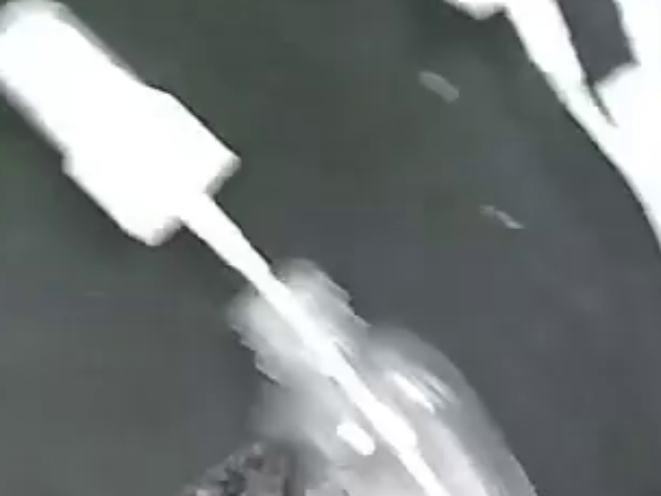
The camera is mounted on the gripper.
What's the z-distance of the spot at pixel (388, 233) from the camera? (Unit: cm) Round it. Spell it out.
Twenty centimetres.
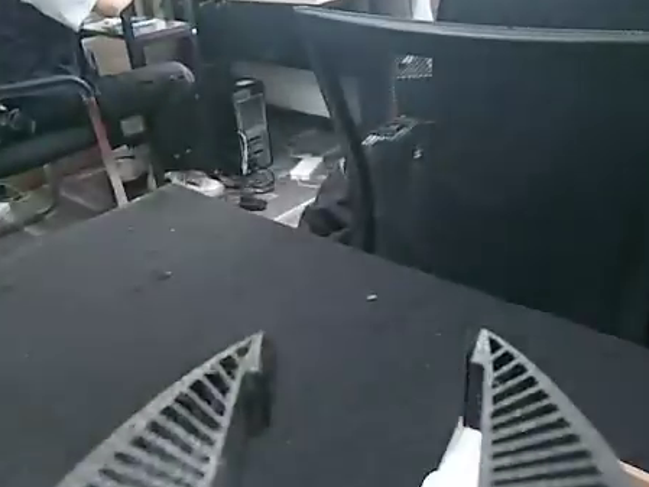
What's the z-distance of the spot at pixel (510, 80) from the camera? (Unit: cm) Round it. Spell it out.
Sixty-seven centimetres.
